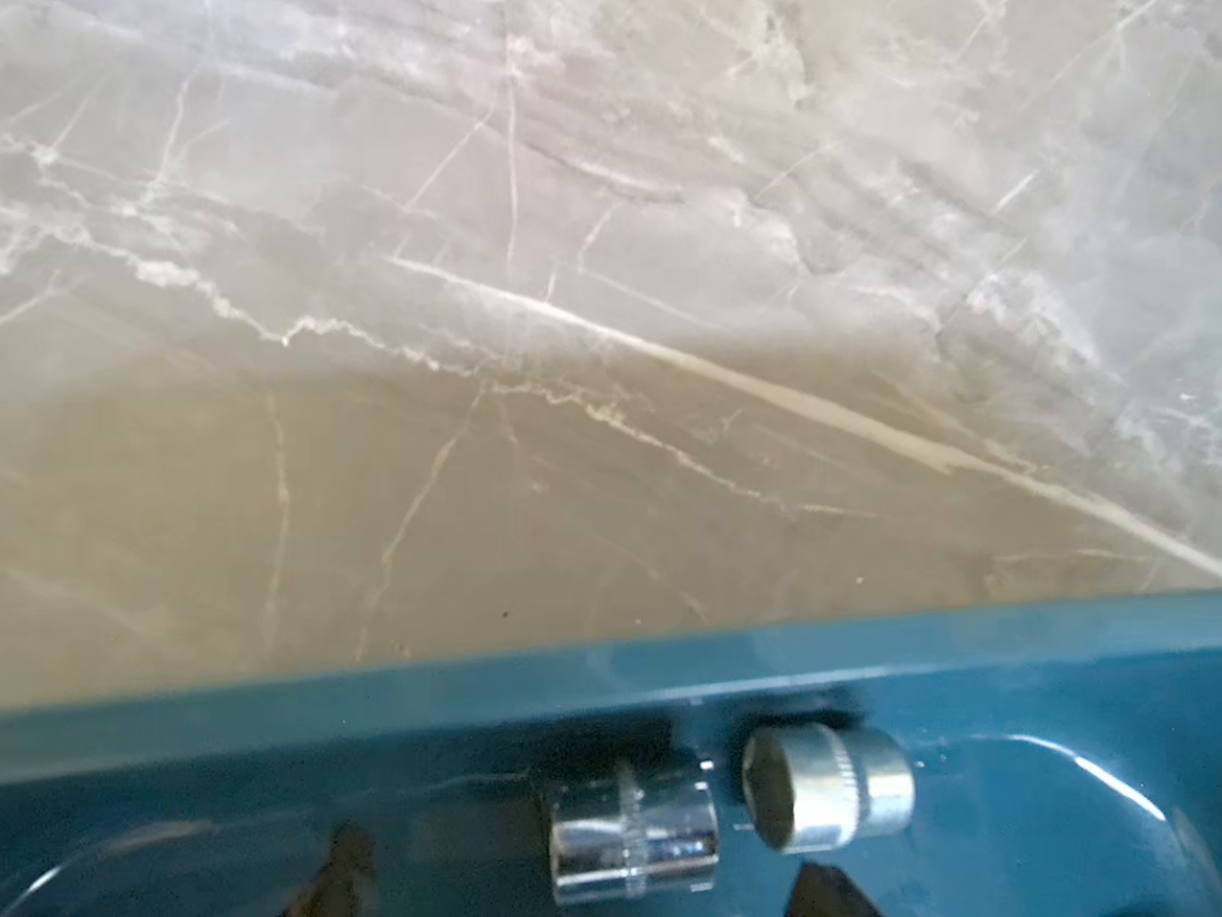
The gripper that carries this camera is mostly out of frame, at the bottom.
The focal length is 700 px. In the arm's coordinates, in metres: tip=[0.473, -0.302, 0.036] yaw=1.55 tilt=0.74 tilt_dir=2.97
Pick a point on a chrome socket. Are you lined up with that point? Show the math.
Chrome socket: pixel (629, 843)
Where the gripper would land, going straight down: (562, 893)
Error right in the picture ~ 0.010 m
Error up in the picture ~ 0.006 m
Picture right, in the arm's axes = (cos(yaw), sin(yaw)) = (cos(1.55), sin(1.55)) = (0.021, 1.000)
Picture up, in the arm's axes = (-sin(yaw), cos(yaw)) = (-1.000, 0.021)
Move = error right * picture right + error up * picture up = 0.010 * (0.021, 1.000) + 0.006 * (-1.000, 0.021) = (-0.006, 0.010) m
Goal = tip + move = (0.473, -0.302) + (-0.006, 0.010) = (0.467, -0.292) m
Distance to move = sqrt((-0.006)**2 + 0.010**2) = 0.012 m
Lined up (within 0.02 m)? 0.012 < 0.02, so yes
